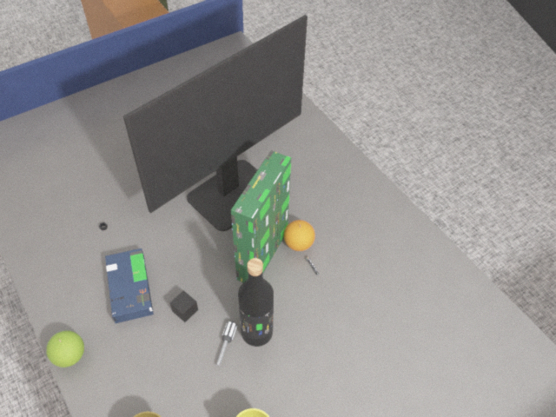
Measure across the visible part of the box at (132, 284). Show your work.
Actual span ≈ 9.5 cm
Edges: (108, 289), (148, 282)
Span in pixels = √((148 - 108)² + (289 - 282)²) = 41 px
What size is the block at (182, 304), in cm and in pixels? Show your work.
Actual span ≈ 5.6 cm
Edges: (175, 297), (192, 314)
Span in pixels = √((192 - 175)² + (314 - 297)²) = 24 px
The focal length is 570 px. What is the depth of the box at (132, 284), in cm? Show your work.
Distance from the camera = focal length × actual span / span in pixels = 570 × 9.5 / 41 = 132.1 cm
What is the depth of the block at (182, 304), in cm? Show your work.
Distance from the camera = focal length × actual span / span in pixels = 570 × 5.6 / 24 = 133.0 cm
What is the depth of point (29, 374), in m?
2.010
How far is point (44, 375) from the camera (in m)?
2.009
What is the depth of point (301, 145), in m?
1.738
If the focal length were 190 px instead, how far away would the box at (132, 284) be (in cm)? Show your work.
Distance from the camera = focal length × actual span / span in pixels = 190 × 9.5 / 41 = 44.0 cm
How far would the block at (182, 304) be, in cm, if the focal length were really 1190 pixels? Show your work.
Distance from the camera = focal length × actual span / span in pixels = 1190 × 5.6 / 24 = 277.7 cm
